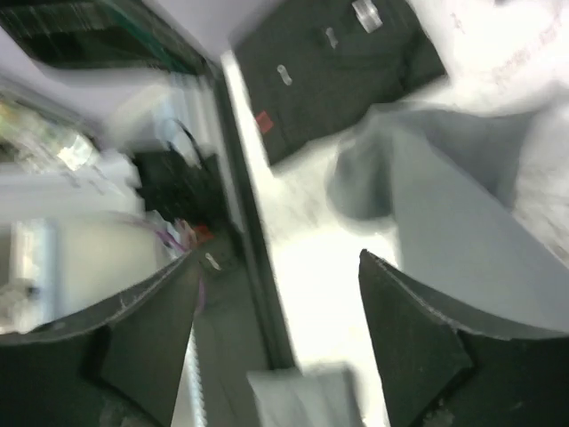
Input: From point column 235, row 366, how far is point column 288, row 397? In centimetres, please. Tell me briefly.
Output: My estimate is 9.5 cm.
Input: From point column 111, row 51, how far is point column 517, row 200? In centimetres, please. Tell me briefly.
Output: My estimate is 37.2 cm.
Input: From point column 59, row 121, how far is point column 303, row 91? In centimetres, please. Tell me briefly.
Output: My estimate is 51.9 cm.
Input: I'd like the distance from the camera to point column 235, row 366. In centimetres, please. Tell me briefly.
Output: Depth: 44.6 cm.
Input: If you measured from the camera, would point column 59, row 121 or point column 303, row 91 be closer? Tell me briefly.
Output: Point column 303, row 91 is closest.
